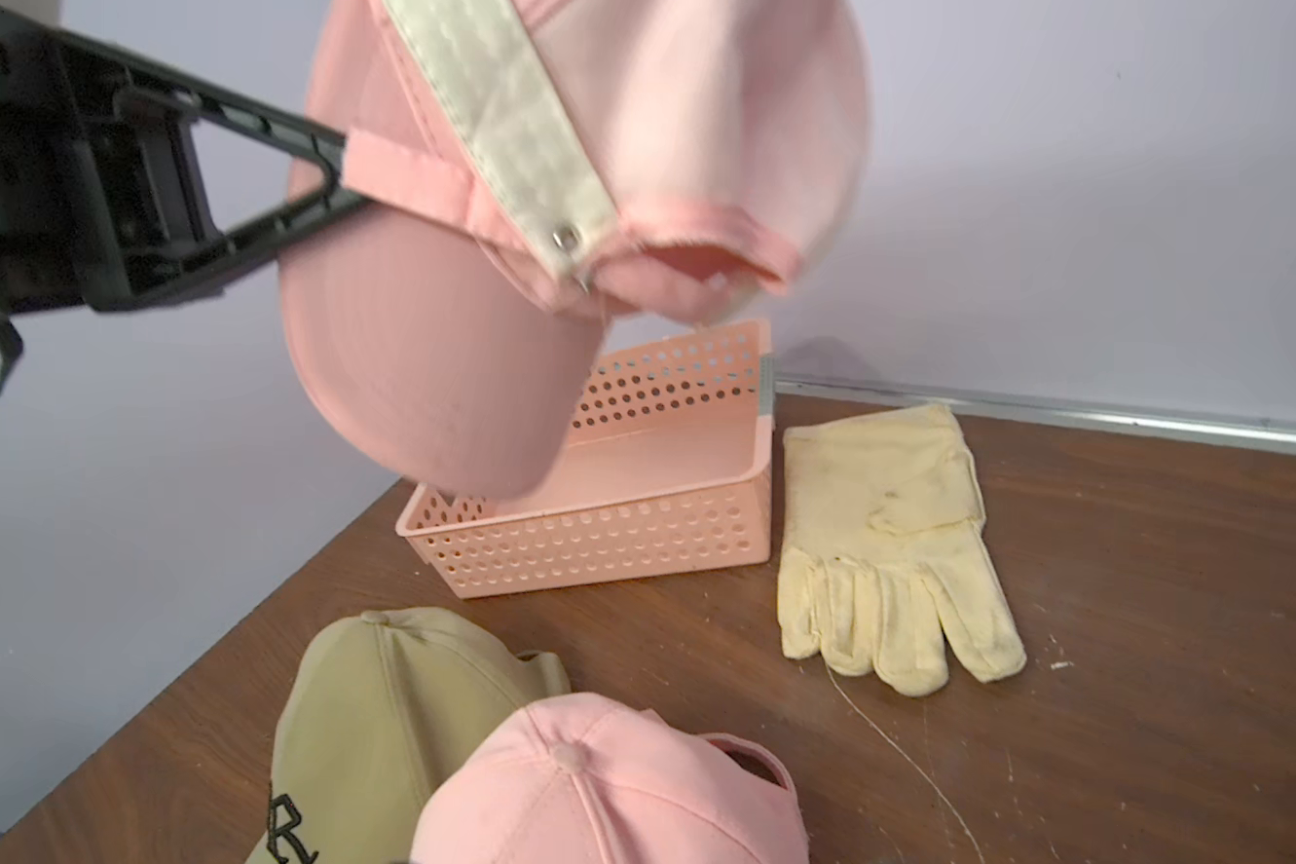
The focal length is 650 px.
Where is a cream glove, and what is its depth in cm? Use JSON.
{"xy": [886, 572], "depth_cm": 42.7}
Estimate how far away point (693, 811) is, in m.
0.27
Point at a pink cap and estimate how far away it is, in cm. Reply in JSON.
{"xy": [600, 109], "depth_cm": 18.5}
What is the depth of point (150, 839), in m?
0.49
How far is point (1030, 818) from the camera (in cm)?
31.0
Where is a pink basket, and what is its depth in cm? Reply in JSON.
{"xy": [652, 499], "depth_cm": 44.6}
